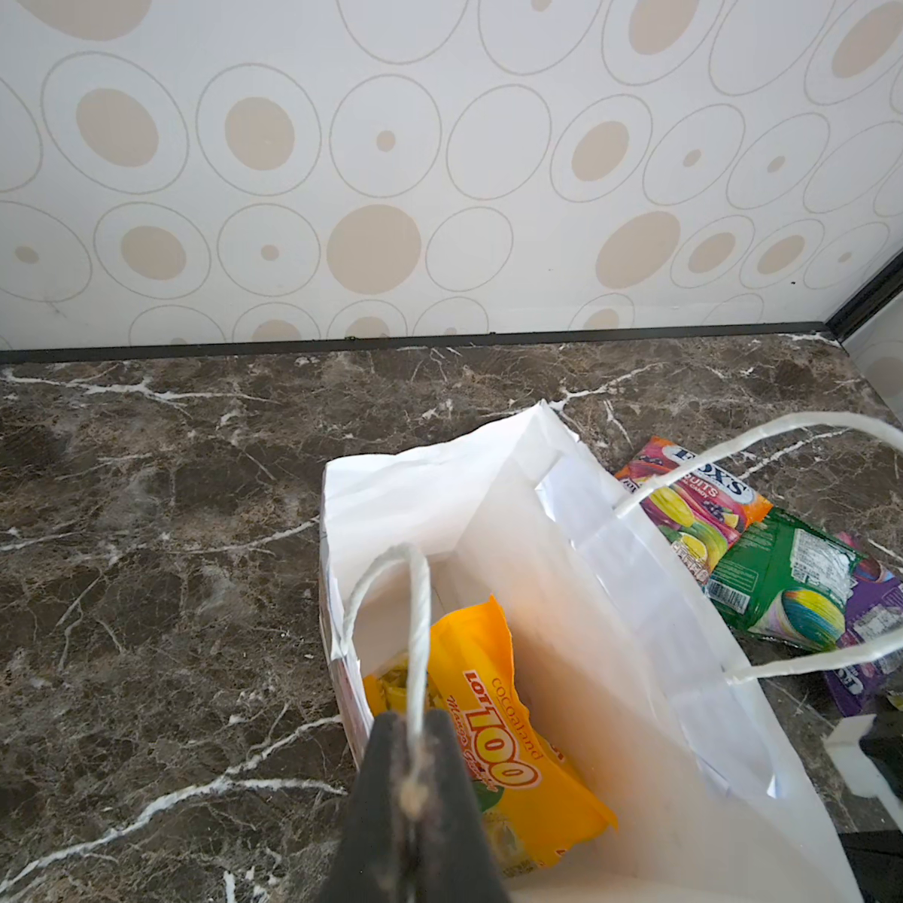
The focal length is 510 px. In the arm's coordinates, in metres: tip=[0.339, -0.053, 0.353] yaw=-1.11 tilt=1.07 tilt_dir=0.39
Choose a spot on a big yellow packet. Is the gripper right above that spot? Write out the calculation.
Big yellow packet: pixel (544, 813)
Going straight down, the gripper lands at: (341, 801)
Offset right in the picture ~ 0.107 m
Offset up in the picture ~ -0.009 m
Picture right, in the arm's axes = (cos(yaw), sin(yaw)) = (cos(-1.11), sin(-1.11)) = (0.445, -0.896)
Picture up, in the arm's axes = (-sin(yaw), cos(yaw)) = (0.896, 0.445)
Move = offset right * picture right + offset up * picture up = 0.107 * (0.445, -0.896) + (-0.009) * (0.896, 0.445) = (0.040, -0.100) m
Goal = tip + move = (0.339, -0.053) + (0.040, -0.100) = (0.379, -0.153) m
Distance to move = sqrt(0.040**2 + (-0.100)**2) = 0.108 m
Lined up (within 0.02 m)? 0.108 >= 0.02, so no
